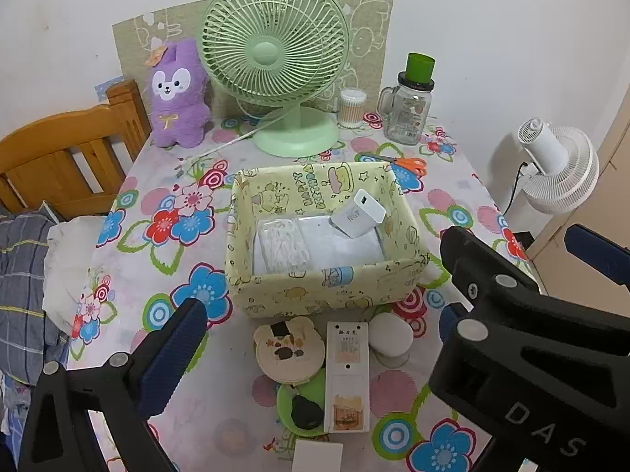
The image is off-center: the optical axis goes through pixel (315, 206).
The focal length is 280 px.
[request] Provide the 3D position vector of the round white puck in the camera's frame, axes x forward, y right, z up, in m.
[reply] [0.285, 0.078, -0.133]
